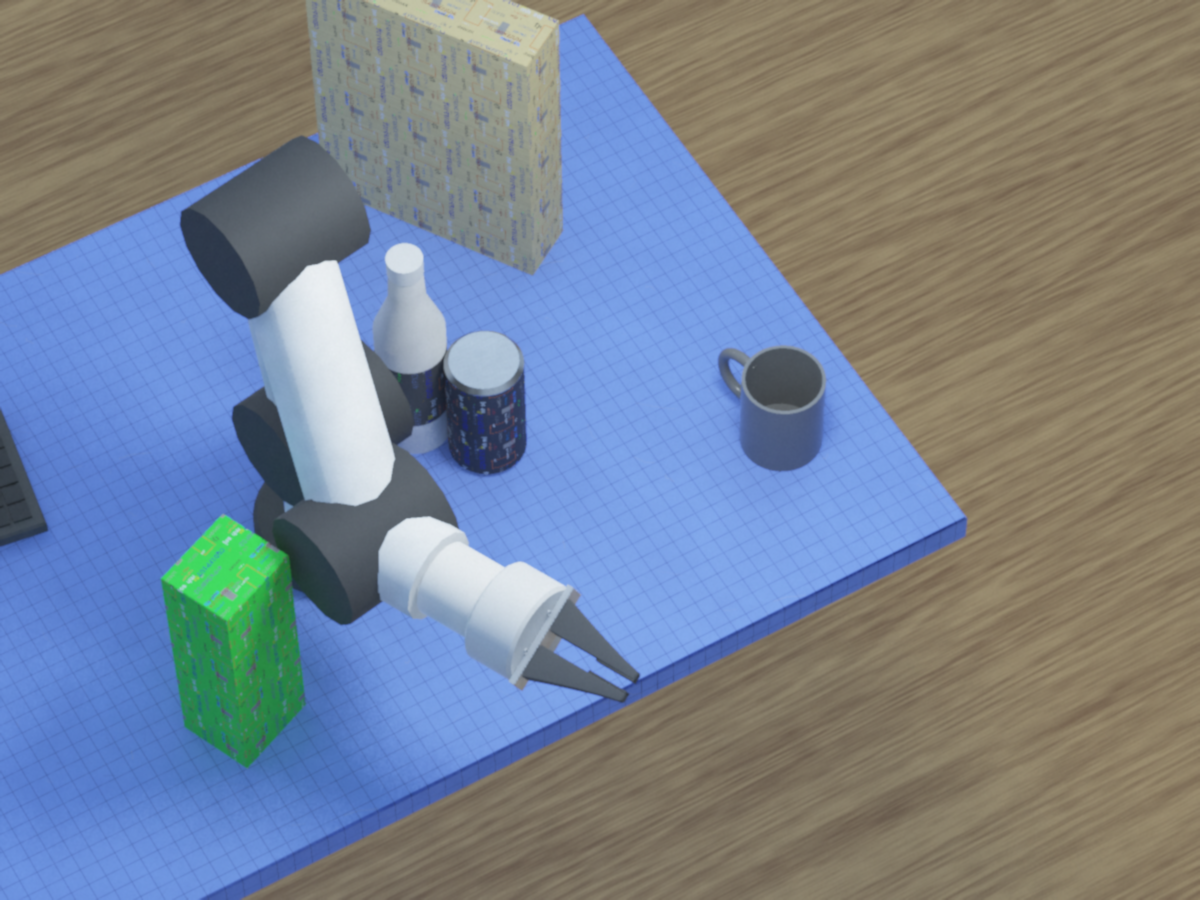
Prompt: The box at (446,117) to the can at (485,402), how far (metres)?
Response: 0.26 meters

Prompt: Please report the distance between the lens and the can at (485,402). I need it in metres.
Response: 3.54 meters

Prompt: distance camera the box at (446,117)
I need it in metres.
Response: 3.63 meters

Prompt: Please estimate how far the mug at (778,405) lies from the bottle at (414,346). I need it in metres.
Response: 0.34 meters

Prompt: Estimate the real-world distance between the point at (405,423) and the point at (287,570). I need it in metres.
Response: 0.19 meters

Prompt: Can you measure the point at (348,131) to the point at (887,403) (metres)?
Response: 1.15 meters

